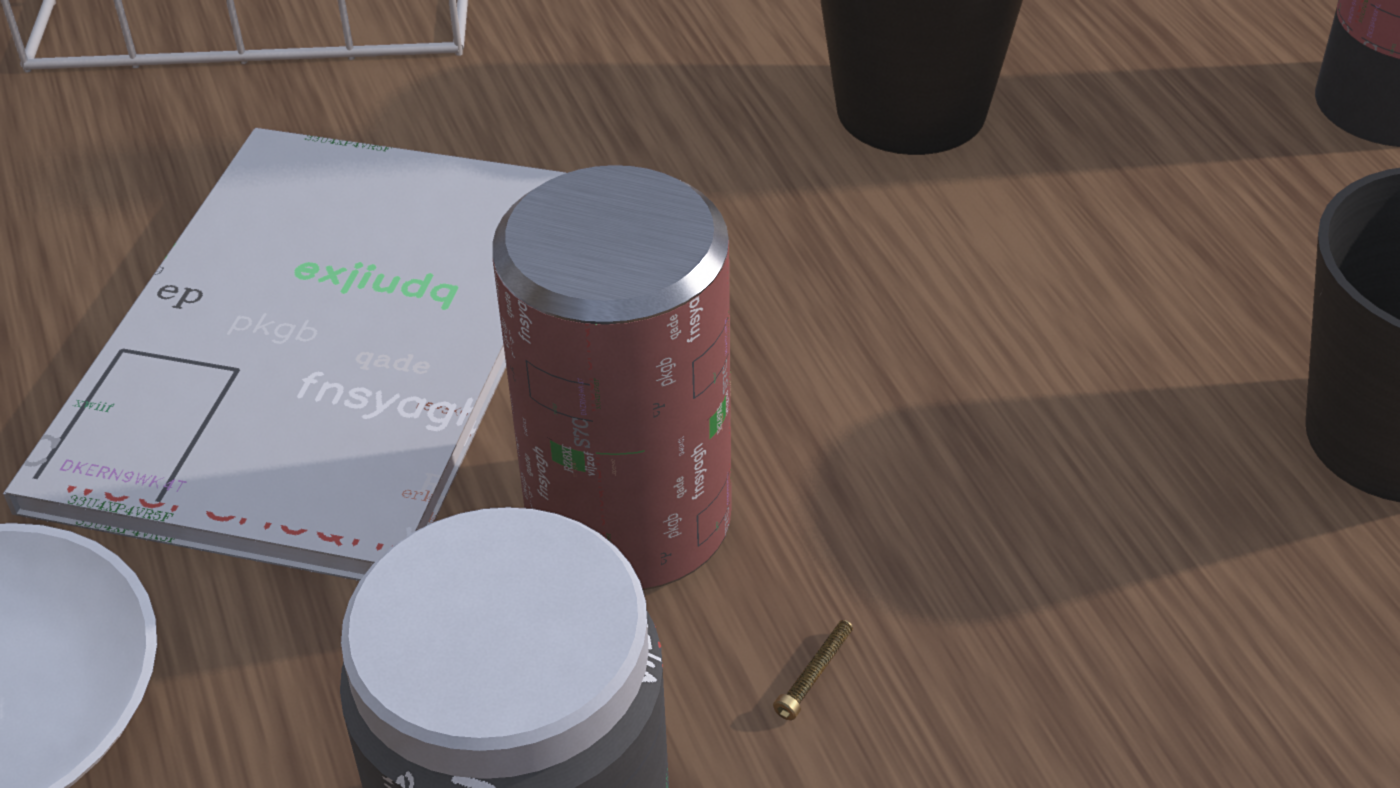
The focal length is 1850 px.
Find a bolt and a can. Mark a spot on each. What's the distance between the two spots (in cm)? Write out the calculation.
Bolt: pixel (811, 672), depth ≈ 54.9 cm
Can: pixel (621, 361), depth ≈ 50.4 cm
Gap in the image plane ≈ 10.6 cm
Depth gap = 54.9 - 50.4 = 4.5 cm
Distance = √(gap in the image plane² + depth gap²) = √(10.6² + 4.5²) = 11.5 cm
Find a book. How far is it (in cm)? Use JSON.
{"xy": [294, 362], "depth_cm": 63.9}
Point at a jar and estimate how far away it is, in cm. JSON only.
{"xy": [503, 660], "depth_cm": 42.2}
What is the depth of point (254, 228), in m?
0.691
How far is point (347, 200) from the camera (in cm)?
70.1
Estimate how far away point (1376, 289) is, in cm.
61.6
